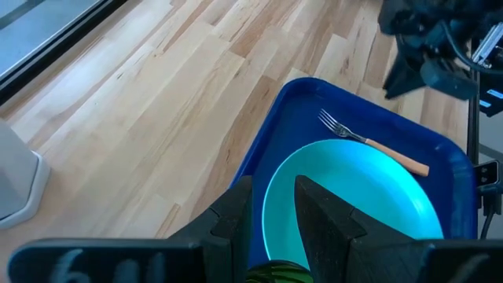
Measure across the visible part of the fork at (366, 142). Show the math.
Physical size ≈ 20.4 cm
Edges: (318, 116), (427, 175)
Apparent size = √((427 - 318)² + (175 - 116)²) = 124 px
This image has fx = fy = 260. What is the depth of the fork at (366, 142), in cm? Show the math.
Distance = focal length · physical size / apparent size = 260 · 20.4 / 124 = 42.8 cm
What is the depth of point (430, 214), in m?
0.363
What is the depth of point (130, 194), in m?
0.356
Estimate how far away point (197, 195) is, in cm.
36.9
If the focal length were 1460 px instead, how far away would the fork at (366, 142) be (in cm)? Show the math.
Distance = focal length · physical size / apparent size = 1460 · 20.4 / 124 = 240.2 cm
